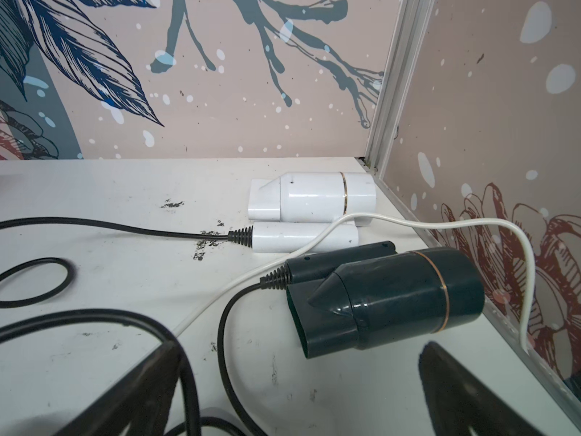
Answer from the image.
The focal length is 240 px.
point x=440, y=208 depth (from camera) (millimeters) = 382
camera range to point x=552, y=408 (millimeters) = 186
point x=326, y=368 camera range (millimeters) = 199
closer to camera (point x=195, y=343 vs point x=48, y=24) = point x=195, y=343
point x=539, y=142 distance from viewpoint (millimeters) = 236
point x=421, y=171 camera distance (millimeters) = 417
